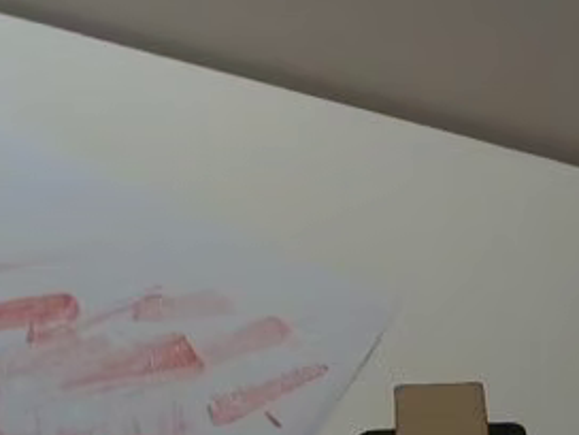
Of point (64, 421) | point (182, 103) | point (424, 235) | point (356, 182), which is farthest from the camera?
point (182, 103)

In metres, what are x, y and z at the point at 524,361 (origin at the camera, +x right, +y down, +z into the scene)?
(0.083, 0.051, 0.286)

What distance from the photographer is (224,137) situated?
0.373m

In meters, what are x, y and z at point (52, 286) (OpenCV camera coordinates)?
(-0.084, 0.025, 0.316)

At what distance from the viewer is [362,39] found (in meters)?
0.366

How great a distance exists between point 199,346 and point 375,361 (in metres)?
0.061

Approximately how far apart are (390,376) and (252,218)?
0.295 ft

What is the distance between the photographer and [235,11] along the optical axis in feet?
1.273

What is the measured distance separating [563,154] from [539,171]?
0.058ft

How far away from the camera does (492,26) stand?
333mm

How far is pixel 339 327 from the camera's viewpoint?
0.982ft

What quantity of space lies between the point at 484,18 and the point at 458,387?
0.215m

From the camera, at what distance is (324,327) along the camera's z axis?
29.9cm

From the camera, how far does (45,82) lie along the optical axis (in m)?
0.398

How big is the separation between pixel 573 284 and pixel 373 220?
3.24 inches

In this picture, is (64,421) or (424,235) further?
(424,235)

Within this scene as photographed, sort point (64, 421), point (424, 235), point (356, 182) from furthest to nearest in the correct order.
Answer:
point (356, 182)
point (424, 235)
point (64, 421)

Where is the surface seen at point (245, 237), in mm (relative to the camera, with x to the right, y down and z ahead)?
(-16, 8, 330)

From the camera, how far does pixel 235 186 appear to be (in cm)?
35.1

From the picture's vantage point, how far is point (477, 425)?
0.489 feet

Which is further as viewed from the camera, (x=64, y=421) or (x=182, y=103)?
(x=182, y=103)

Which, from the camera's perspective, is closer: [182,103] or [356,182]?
[356,182]
